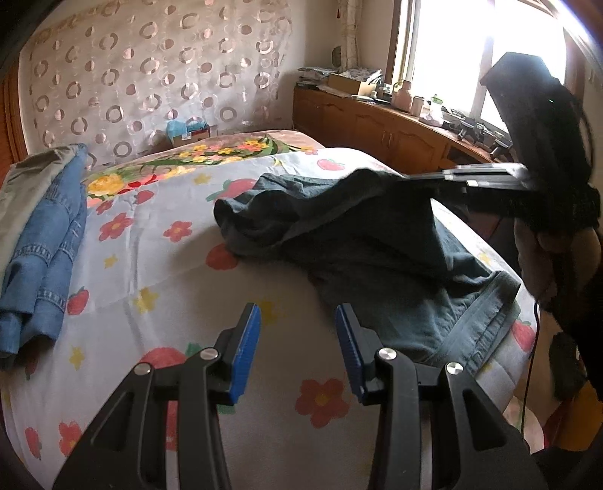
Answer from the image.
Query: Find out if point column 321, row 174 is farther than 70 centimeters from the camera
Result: no
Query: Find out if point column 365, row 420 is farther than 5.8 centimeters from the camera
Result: yes
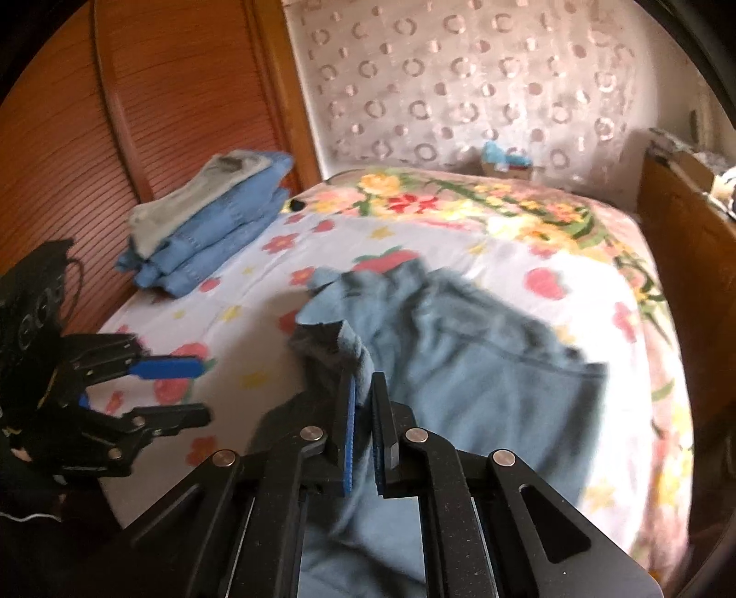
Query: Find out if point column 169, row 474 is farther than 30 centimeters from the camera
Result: no
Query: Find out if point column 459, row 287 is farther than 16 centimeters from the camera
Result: yes
